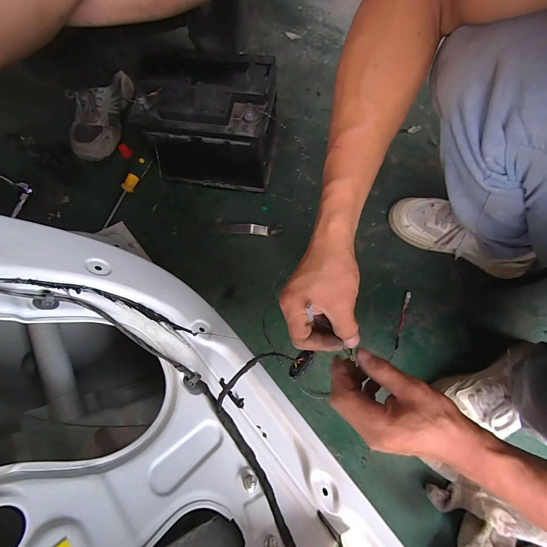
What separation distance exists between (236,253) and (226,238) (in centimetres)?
3.9

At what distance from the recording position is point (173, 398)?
0.967 feet

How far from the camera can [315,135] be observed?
0.659 m

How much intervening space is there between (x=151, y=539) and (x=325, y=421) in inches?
12.84

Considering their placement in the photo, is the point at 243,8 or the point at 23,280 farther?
the point at 243,8

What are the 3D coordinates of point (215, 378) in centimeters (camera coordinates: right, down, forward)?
(-7.1, 12.9, 34.1)

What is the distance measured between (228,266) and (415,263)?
0.378 m

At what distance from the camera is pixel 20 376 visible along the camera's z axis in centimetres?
33.1

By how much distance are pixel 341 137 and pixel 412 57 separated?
0.260 feet

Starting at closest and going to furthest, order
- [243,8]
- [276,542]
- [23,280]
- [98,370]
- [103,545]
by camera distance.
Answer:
[103,545], [276,542], [23,280], [98,370], [243,8]

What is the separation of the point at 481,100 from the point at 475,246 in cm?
34.6

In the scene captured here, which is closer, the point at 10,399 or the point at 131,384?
the point at 10,399

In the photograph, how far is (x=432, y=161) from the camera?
630mm

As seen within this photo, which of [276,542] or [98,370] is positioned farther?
[98,370]

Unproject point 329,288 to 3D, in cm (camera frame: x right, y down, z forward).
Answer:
(5.3, 1.4, 26.3)

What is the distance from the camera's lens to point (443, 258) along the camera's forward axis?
55.3 centimetres

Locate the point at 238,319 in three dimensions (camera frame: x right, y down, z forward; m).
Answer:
(-0.067, 0.087, 0.526)

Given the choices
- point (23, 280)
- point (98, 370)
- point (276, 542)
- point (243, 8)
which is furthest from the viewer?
point (243, 8)

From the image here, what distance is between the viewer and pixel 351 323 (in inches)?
10.86

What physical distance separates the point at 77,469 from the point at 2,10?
1.381 ft

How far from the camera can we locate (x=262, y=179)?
0.580 metres

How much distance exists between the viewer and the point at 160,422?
26.9 cm

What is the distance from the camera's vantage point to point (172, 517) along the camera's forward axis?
22.5 centimetres
